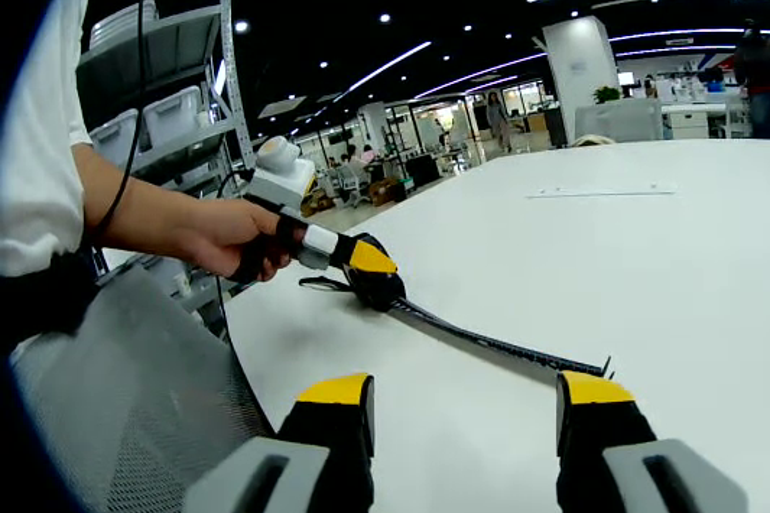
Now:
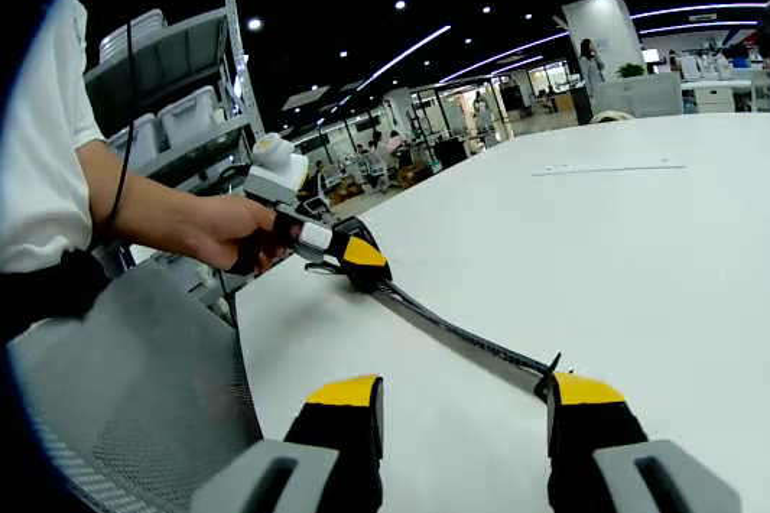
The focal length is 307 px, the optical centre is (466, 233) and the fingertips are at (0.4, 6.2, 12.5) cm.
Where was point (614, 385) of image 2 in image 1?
[624, 386]
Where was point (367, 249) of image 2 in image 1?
[376, 254]
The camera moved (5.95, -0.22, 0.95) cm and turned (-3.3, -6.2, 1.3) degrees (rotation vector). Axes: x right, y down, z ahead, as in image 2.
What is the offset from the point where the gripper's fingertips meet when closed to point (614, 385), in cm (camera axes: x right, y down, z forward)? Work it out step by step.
Match in image 1: (624, 386)
Lens distortion: too large to triangulate
Depth ≈ 13.9 cm
Right of the camera ≈ 8.1 cm
Down from the camera ≈ 8.3 cm
Offset = (right, down, depth) - fingertips = (8.1, 8.3, 13.9) - (0.4, 6.2, 12.5) = (7.7, 2.1, 1.4) cm
Between the fingers? no
